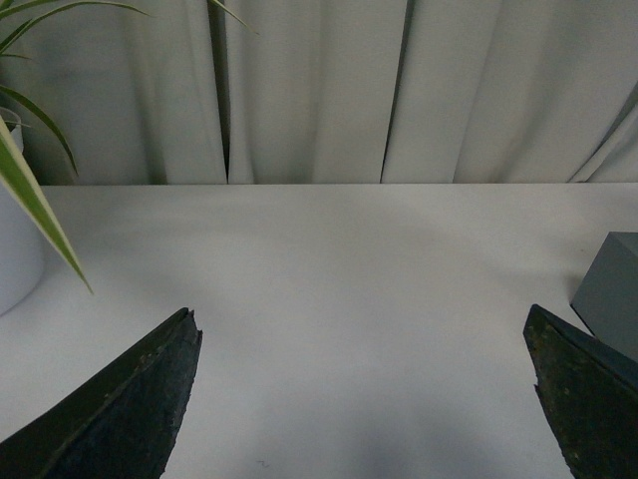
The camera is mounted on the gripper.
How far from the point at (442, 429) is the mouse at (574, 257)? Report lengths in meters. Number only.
mouse not visible
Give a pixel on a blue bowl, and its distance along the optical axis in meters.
not visible
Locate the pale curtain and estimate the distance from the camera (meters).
(319, 90), 0.48 meters
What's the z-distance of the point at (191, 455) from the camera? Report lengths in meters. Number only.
0.24
